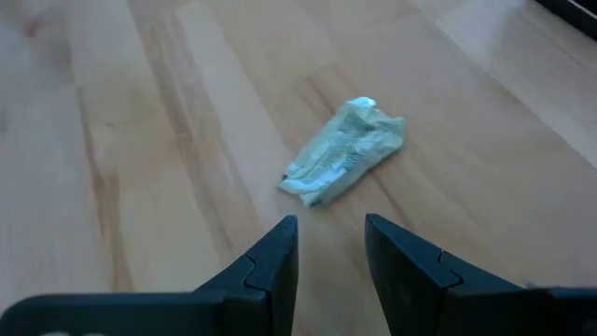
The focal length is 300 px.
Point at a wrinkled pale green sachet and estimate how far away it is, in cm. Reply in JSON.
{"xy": [359, 138], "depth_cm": 13.0}
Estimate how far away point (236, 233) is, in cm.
12.6
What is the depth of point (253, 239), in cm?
12.4
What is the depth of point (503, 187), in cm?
11.3
